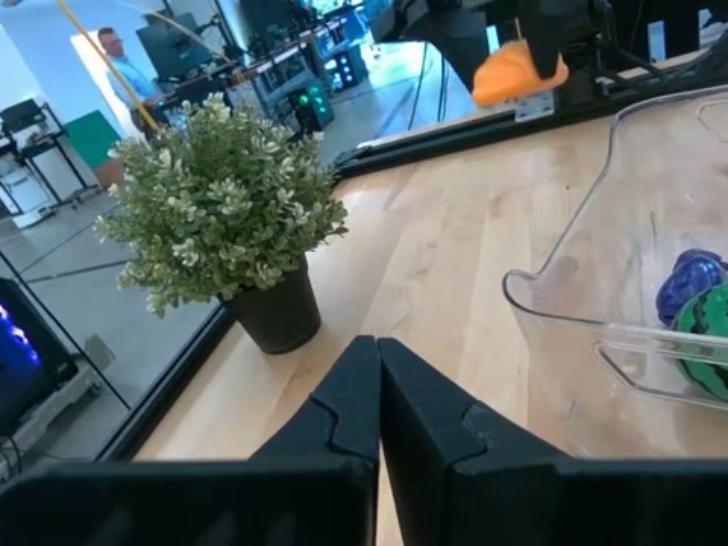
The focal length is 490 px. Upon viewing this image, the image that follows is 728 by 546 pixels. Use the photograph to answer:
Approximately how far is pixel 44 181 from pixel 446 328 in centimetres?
566.8

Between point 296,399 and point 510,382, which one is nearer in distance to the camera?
point 510,382

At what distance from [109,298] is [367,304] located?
331.0cm

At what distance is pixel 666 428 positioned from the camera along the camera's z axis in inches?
10.47

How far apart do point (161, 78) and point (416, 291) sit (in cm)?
472.0

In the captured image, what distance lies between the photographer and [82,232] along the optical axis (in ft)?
15.352

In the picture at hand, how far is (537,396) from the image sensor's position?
0.312 meters

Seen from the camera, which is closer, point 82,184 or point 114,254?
point 114,254

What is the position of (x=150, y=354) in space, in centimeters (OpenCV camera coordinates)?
(-107.7, 40.9, 241.0)

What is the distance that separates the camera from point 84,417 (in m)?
2.098

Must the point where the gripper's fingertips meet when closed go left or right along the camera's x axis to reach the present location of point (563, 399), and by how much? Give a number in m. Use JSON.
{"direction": "right", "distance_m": 0.116}

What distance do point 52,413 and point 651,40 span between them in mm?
2506

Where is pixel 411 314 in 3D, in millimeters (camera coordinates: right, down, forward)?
(41, 37, 433)

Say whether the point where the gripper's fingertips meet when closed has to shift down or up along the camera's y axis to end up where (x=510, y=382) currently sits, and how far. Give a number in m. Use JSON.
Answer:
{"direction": "down", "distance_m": 0.053}

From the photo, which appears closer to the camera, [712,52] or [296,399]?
[296,399]

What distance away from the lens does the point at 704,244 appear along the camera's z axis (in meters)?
0.378

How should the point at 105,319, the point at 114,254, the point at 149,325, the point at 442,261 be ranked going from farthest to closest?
the point at 114,254, the point at 105,319, the point at 149,325, the point at 442,261

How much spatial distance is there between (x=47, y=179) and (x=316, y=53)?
3.042 meters

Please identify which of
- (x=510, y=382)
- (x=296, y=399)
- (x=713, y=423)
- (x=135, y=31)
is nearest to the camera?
(x=713, y=423)

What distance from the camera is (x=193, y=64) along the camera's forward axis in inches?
174.09

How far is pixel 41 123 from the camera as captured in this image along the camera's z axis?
4836 mm

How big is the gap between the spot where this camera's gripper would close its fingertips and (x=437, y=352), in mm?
277

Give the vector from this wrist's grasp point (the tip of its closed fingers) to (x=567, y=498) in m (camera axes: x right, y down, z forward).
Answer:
(0.011, -0.003, -0.073)

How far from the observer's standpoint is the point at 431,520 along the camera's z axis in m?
0.068

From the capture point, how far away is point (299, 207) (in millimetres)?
344

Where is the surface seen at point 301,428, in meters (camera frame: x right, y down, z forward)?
(-0.009, 0.021, 0.066)

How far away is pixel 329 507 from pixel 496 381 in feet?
1.034
